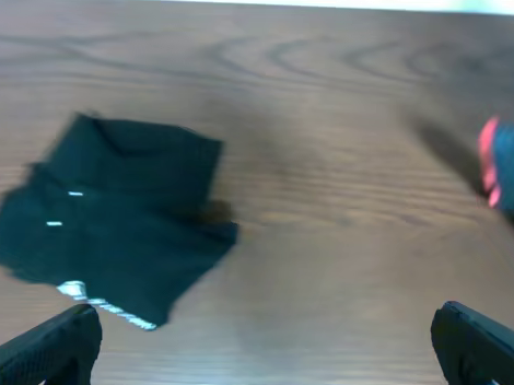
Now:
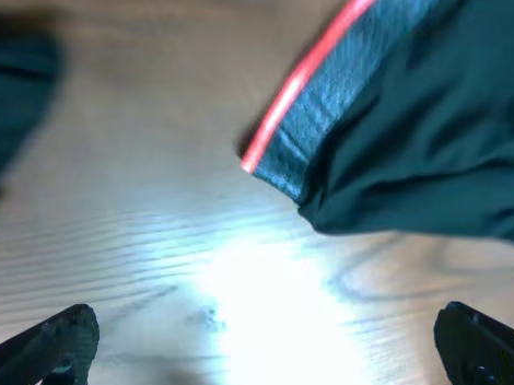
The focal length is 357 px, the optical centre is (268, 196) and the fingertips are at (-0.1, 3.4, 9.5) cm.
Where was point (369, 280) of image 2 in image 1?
out of view
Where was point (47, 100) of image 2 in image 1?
[223, 253]
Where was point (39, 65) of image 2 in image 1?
[227, 235]
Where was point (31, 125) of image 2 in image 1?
[210, 265]
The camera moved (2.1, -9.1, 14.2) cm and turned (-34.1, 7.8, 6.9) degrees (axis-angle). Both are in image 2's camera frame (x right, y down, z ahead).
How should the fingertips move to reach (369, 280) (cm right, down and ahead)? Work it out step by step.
Match in image 1: out of view, so can't triangulate
Estimated depth ≈ 31.0 cm
Right of the camera = (x − centre x) × depth ÷ focal length = (369 − 268) × 31.0 ÷ 357 = 8.8 cm
Down from the camera = (y − centre y) × depth ÷ focal length = (280 − 196) × 31.0 ÷ 357 = 7.3 cm
Offset = (right, down, depth) − fingertips = (8.8, 7.3, 31.0) − (-0.1, 3.4, 9.5) = (8.9, 3.9, 21.5) cm
Between the fingers? no
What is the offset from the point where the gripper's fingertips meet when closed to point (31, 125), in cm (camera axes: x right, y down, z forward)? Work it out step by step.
Match in image 1: (210, 265)
Lens distortion: small
Corrected for the turn = (210, 265) rotated by (34.1, -7.8, -6.9) degrees = (148, 53)
Shift in x = 148 − 31 = 117 px
Pixels from centre = 148 − 268 = -120 px
Depth = (focal length × move right − pixels from centre × move ahead) ÷ shift = (357 × 2.1 − (-120) × 14.2) ÷ 117 = (749.7 − (-1704)) ÷ 117 = 2453.7 ÷ 117 = 21.0 cm
Right of the camera ≈ -14.2 cm
Down from the camera ≈ -4.2 cm
Offset = (right, down, depth) − fingertips = (-14.2, -4.2, 21.0) − (-0.1, 3.4, 9.5) = (-14.1, -7.6, 11.5) cm
Between the fingers? no
